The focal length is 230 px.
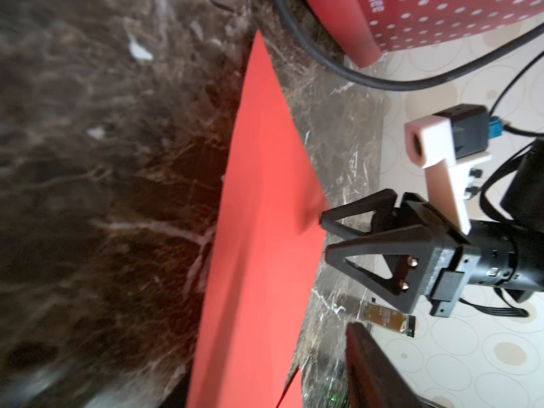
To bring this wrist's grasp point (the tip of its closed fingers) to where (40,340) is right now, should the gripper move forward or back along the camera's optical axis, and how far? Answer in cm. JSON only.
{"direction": "back", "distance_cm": 2.6}

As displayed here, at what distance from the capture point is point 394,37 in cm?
19.9

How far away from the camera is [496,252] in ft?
0.508

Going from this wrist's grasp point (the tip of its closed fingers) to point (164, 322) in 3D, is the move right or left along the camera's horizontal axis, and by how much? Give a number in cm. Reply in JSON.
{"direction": "left", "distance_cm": 5.3}

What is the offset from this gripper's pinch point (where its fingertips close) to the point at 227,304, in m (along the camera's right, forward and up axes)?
(-0.032, 0.031, 0.000)

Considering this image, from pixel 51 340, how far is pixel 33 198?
39mm

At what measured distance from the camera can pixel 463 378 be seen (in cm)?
57.1

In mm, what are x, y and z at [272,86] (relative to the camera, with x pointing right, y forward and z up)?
(1, 147, 70)

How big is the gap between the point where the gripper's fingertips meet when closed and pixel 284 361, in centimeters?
12.0

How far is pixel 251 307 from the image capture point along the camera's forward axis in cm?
14.4

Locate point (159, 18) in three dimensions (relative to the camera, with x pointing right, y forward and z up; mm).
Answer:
(-41, 87, 64)

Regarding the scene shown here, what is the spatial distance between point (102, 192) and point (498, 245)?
23.8 centimetres

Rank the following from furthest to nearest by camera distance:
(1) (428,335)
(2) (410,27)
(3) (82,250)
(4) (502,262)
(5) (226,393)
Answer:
1. (1) (428,335)
2. (2) (410,27)
3. (4) (502,262)
4. (5) (226,393)
5. (3) (82,250)

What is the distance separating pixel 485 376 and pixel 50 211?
0.879 m

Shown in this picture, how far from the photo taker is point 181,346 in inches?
4.25

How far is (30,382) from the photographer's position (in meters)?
0.068

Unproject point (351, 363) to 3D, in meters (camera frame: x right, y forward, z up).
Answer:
(0.031, 0.086, -0.058)

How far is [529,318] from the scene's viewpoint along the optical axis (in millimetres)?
470

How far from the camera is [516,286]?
0.156m

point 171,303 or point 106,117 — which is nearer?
point 106,117

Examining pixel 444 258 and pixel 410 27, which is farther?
pixel 410 27

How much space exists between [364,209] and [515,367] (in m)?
0.693

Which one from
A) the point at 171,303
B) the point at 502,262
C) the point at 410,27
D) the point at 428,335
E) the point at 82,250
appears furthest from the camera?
the point at 428,335

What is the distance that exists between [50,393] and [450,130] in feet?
0.678

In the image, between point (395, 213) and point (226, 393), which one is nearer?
point (226, 393)

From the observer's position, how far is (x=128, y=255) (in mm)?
86

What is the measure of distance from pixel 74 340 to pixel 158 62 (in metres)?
0.091
